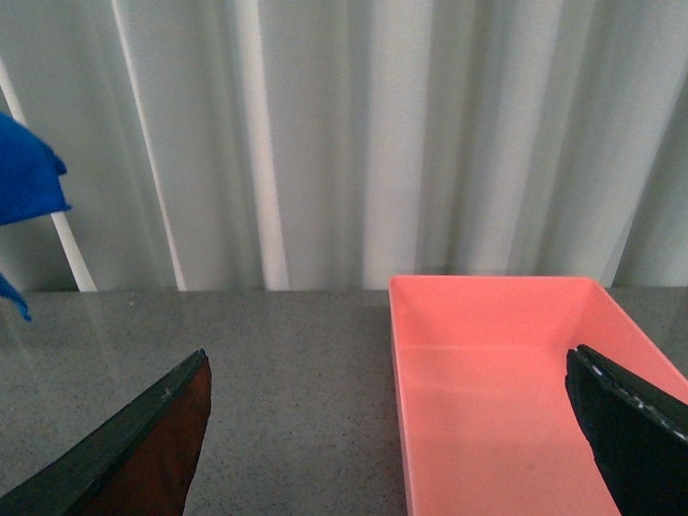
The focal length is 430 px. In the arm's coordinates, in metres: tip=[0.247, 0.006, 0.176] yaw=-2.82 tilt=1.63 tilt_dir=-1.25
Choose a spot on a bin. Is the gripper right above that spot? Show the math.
Bin: pixel (496, 388)
Where the gripper would land: below the image
Error right in the image ≈ 0.162 m
Error up in the image ≈ 0.298 m
Image right, in the arm's axes = (cos(yaw), sin(yaw)) = (cos(-2.82), sin(-2.82)) = (-0.949, -0.316)
Image up, in the arm's axes = (-sin(yaw), cos(yaw)) = (0.316, -0.949)
Move = error right × image right + error up × image up = 0.162 × (-0.949, -0.316) + 0.298 × (0.316, -0.949) = (-0.060, -0.334) m
Target = tip + move = (0.247, 0.006) + (-0.060, -0.334) = (0.187, -0.328) m
Length of the move = √((-0.060)² + (-0.334)²) = 0.339 m
Lined up (within 0.02 m)? 0.339 ≥ 0.02, so no
